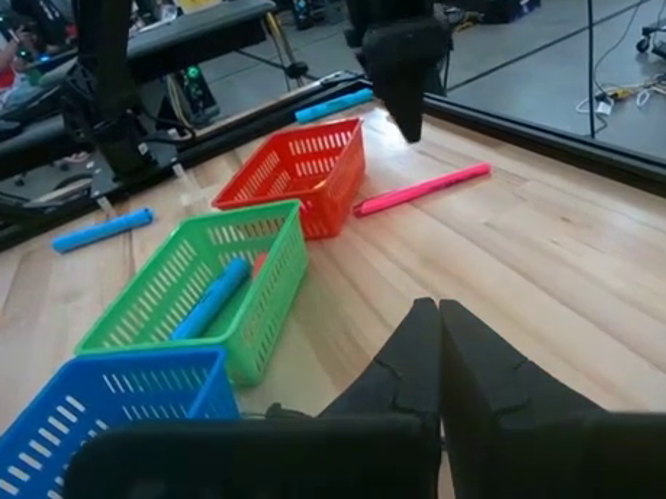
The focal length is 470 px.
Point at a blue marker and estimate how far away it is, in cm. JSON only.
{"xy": [79, 238], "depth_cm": 55.6}
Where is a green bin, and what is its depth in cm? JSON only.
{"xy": [219, 237], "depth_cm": 40.7}
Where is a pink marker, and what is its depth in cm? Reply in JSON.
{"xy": [404, 195], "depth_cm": 44.5}
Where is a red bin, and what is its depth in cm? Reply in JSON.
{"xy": [303, 167], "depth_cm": 53.6}
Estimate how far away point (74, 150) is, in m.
0.620
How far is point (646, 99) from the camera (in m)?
2.383
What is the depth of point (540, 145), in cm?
46.3
